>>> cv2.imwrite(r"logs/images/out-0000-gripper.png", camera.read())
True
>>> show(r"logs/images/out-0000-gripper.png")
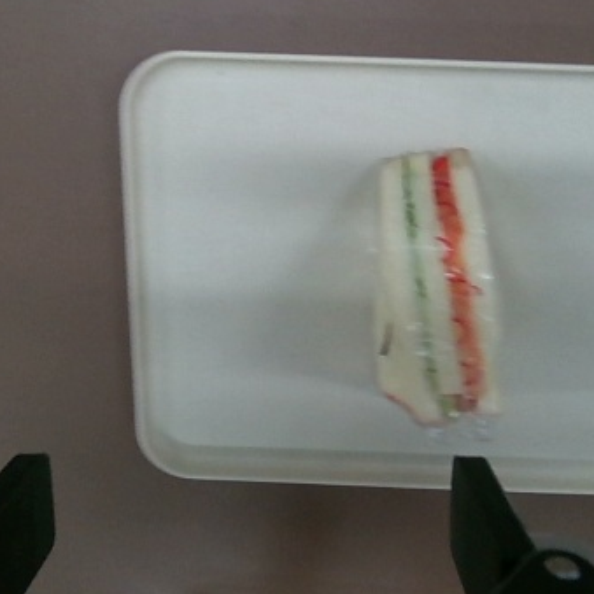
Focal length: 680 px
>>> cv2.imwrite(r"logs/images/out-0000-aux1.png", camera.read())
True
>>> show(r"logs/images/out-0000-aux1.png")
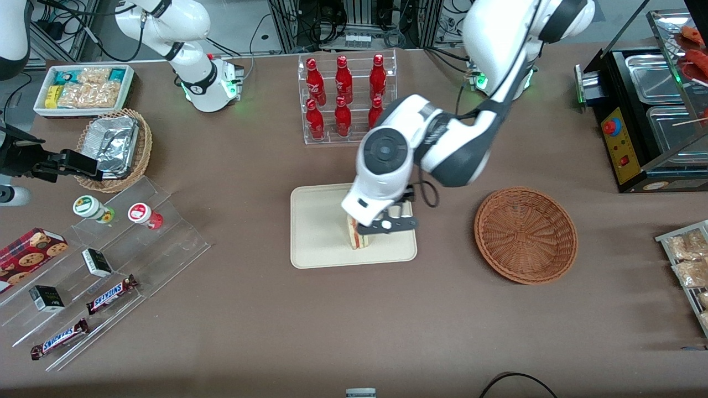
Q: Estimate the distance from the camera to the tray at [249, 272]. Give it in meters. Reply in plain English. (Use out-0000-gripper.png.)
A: About 0.407 m.
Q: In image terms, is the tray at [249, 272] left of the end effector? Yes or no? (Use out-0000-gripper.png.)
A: yes
